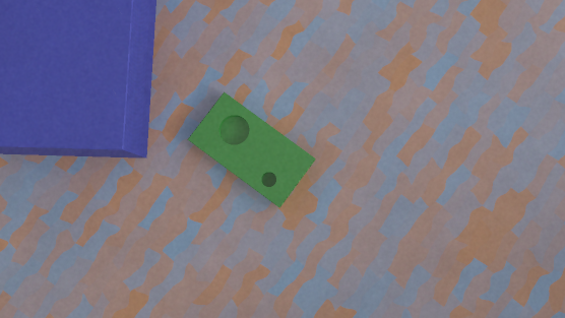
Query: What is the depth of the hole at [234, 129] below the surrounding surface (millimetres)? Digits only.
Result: 6
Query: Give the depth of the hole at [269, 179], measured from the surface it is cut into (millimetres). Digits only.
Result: 8
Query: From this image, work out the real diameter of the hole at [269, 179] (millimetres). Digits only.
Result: 11
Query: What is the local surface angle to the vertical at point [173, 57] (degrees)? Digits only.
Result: 90
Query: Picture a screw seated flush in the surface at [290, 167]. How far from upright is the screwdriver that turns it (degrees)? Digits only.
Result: 0
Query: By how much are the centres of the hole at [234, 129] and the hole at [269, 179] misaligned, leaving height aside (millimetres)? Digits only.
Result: 46
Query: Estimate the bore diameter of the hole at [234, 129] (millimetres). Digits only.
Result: 23
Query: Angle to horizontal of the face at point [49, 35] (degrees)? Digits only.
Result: 0
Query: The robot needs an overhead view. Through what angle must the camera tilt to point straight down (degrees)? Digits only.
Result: 6
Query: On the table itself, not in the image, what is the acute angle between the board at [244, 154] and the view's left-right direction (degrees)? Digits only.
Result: 37
